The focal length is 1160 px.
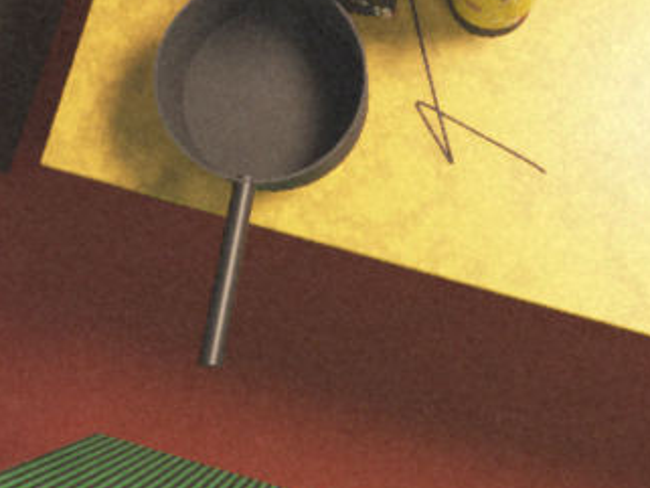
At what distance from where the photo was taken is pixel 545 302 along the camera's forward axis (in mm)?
1151

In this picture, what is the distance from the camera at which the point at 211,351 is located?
1029 millimetres

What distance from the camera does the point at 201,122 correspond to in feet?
3.88

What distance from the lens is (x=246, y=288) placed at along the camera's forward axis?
1.83m

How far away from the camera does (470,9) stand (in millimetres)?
1082
